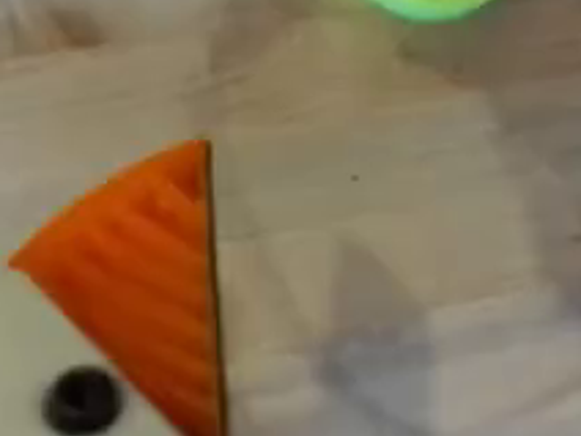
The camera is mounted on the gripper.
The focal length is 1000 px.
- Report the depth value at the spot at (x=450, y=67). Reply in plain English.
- The depth of the spot at (x=450, y=67) is 0.471 meters.
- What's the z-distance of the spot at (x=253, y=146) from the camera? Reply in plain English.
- The spot at (x=253, y=146) appears at a camera distance of 0.432 meters.
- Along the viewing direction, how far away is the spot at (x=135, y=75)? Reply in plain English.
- The camera depth at the spot at (x=135, y=75) is 0.423 meters.
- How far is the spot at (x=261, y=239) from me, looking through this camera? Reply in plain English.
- The spot at (x=261, y=239) appears at a camera distance of 0.422 meters.
